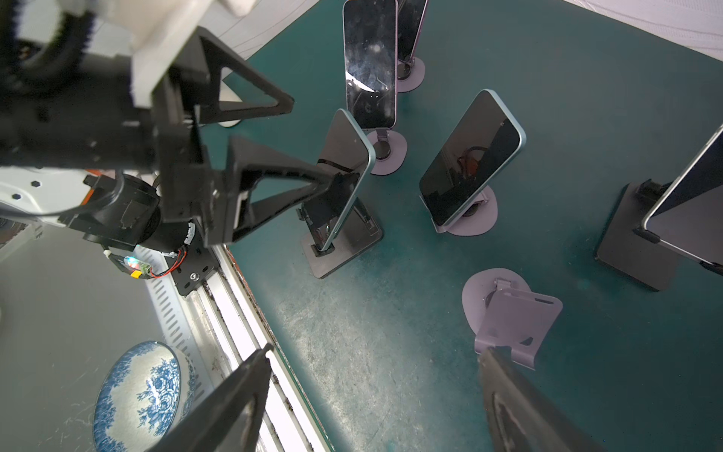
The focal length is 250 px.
**Question:** What distance is the point at 266,270 from the camera at?
**Answer:** 15.3 inches.

**Question:** What is the range offset of the point at 434,344 behind the point at 87,64?
**Answer:** 7.4 inches.

**Question:** Please identify which of the point at 309,367 and the point at 471,45 is nearest the camera.
**Answer:** The point at 309,367.

**Question:** How far away from the viewer does the point at 107,202 sit?
**Answer:** 11.9 inches.

**Question:** How far does the camera sit from the point at 359,186?
**Answer:** 9.4 inches.

**Question:** Find the real distance, not the image one, between the point at 309,367 and the point at 266,270.
**Answer:** 5.8 inches.

